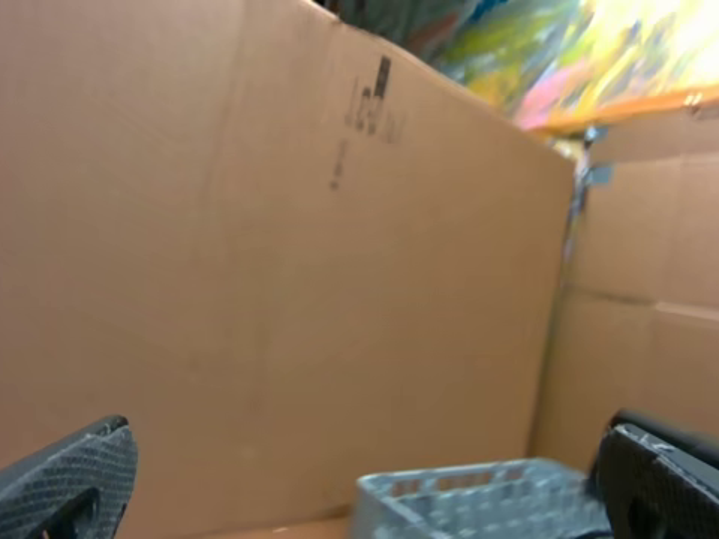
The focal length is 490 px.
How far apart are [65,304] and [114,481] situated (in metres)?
0.55

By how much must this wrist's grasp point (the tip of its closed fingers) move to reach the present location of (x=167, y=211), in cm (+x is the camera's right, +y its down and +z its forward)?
(-23.8, -10.5, 51.0)

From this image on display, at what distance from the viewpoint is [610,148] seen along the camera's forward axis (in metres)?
1.11

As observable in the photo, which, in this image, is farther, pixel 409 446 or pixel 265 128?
pixel 409 446

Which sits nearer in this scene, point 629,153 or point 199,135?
point 199,135

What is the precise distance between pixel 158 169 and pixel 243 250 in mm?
147

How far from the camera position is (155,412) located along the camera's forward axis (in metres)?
0.62

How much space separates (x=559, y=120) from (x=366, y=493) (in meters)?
1.03

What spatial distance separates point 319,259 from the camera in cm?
73.3

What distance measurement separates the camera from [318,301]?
0.74 metres

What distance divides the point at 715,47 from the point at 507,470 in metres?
0.95

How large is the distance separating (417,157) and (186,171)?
1.255ft

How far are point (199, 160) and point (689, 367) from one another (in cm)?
92.1

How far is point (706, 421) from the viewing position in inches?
33.57

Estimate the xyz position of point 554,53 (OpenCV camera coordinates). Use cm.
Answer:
(53.0, -58.6, 130.1)

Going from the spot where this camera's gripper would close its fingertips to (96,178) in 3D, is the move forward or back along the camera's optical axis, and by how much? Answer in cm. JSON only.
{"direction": "forward", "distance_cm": 46.5}

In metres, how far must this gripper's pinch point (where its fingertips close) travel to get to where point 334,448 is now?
0.73

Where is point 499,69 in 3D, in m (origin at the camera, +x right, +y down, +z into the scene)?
(0.426, -0.608, 1.467)

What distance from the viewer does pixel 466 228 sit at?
90.3 centimetres

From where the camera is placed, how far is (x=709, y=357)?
867 mm

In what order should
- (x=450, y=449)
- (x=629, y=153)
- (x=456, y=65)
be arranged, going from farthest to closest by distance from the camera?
(x=456, y=65) > (x=629, y=153) > (x=450, y=449)

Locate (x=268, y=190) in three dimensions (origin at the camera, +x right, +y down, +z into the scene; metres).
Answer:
(-0.125, -0.109, 0.677)

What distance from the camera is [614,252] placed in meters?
1.05

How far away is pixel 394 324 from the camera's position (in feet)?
2.71

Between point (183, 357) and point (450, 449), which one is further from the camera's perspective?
point (450, 449)

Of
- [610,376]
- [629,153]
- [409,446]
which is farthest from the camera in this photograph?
[629,153]

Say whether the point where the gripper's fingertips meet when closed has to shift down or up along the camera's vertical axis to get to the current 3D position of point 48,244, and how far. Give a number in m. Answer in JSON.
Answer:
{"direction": "up", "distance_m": 0.061}
